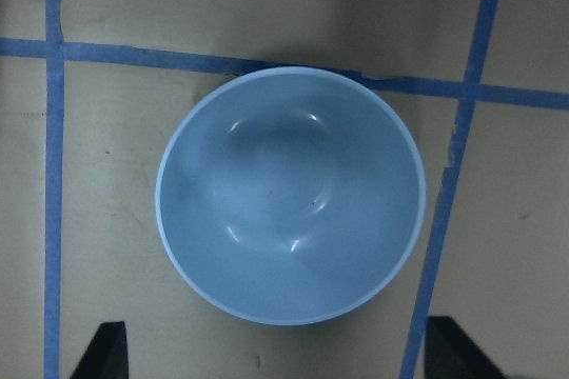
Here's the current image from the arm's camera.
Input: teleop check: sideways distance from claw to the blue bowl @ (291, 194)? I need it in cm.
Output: 2.1 centimetres to the right
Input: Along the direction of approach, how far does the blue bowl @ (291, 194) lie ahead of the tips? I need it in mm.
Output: 139 millimetres
